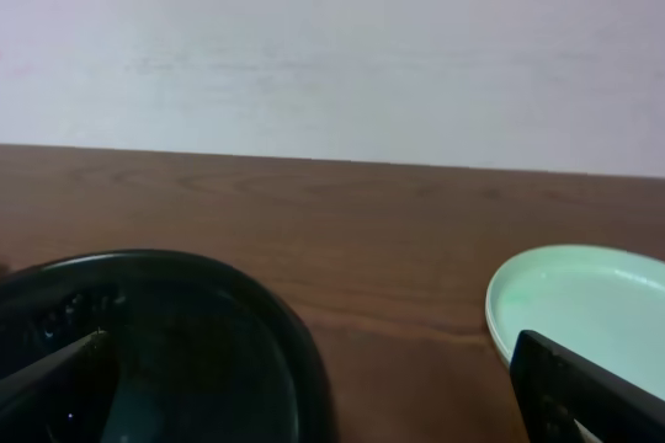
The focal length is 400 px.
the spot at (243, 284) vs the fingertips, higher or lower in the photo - Higher
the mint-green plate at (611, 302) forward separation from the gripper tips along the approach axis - 19 centimeters
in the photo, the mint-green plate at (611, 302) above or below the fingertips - Above
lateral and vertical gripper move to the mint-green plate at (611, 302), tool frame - Right 25 centimeters and down 12 centimeters
